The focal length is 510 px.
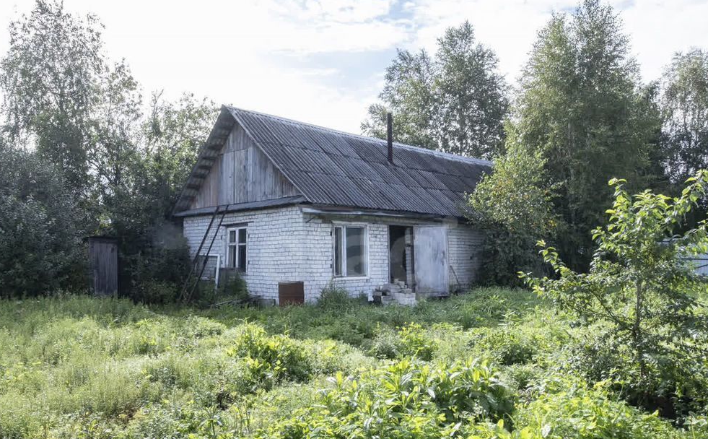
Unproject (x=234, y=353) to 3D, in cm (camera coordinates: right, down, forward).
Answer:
(-156, 174, 664)

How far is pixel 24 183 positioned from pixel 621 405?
1561 cm

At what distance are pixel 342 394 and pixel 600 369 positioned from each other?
2743 millimetres

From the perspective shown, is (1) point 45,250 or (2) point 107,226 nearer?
(1) point 45,250

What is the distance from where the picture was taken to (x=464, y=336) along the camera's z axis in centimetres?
772

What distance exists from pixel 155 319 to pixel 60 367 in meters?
3.75

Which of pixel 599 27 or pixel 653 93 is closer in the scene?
pixel 599 27

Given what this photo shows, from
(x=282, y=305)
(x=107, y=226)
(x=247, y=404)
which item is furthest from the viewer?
(x=107, y=226)

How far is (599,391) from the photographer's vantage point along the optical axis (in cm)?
451

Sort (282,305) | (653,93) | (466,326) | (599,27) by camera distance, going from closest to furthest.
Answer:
(466,326) → (282,305) → (599,27) → (653,93)

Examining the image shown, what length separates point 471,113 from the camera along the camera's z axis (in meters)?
33.7

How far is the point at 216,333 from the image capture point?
351 inches

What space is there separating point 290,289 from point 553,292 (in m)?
8.23

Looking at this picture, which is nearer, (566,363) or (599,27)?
(566,363)

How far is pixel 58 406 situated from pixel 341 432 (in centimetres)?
308

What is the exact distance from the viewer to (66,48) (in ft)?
72.5

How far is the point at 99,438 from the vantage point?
14.6ft

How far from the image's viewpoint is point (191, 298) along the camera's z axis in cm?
1448

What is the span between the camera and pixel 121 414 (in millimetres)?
5087

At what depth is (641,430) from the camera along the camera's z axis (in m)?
3.97

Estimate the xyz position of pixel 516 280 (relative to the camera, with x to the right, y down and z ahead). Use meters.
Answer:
(5.12, 1.93, 16.11)

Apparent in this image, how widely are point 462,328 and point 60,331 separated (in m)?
6.74

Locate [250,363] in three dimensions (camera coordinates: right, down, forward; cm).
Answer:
(-121, 169, 598)
